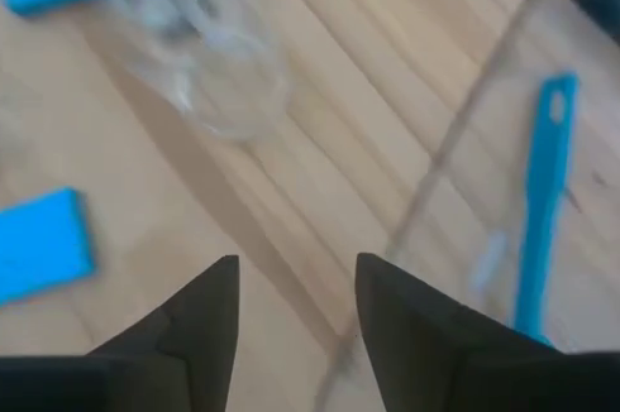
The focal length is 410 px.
### Looking at the image, is the blue brush @ (x=542, y=187) situated on the gripper's left or right? Reply in plain English.
In the photo, the blue brush @ (x=542, y=187) is found to the right of the gripper.

### How far in the gripper's pointing direction does the blue brush @ (x=542, y=187) lie beyond the fingertips? Reply in plain English.
Moving straight along its axis, the tool tip reaches the level of the blue brush @ (x=542, y=187) after 5.2in.

